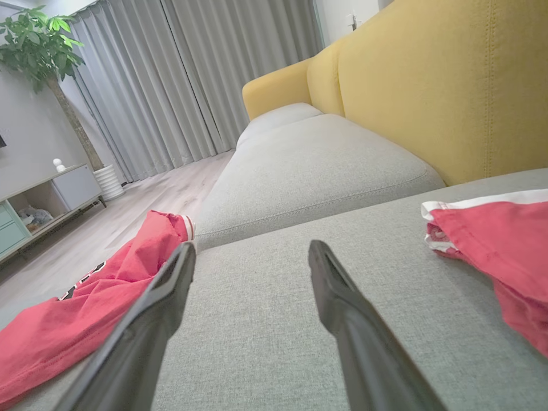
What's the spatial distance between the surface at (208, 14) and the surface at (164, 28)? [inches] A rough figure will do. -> 20
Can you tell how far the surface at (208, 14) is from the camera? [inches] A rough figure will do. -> 123
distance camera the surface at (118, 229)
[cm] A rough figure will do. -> 199
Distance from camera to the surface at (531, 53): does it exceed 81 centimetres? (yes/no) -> No
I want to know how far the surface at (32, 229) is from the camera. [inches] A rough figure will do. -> 83
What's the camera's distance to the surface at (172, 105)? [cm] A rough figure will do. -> 345
